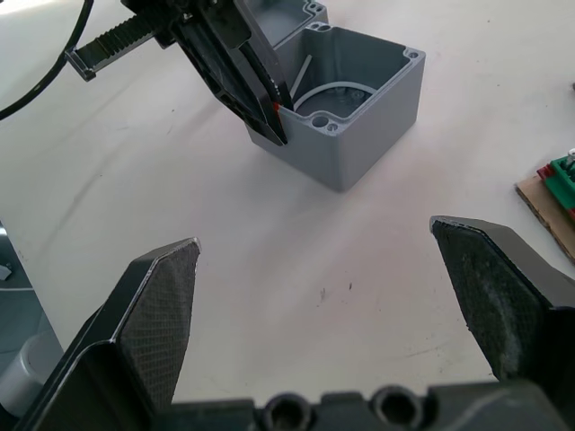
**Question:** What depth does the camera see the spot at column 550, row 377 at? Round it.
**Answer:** 0.06m

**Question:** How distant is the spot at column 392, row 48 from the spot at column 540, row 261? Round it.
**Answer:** 0.15m

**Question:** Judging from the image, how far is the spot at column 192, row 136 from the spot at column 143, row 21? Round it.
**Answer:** 0.11m

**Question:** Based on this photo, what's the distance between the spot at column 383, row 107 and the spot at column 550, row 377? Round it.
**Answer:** 0.14m

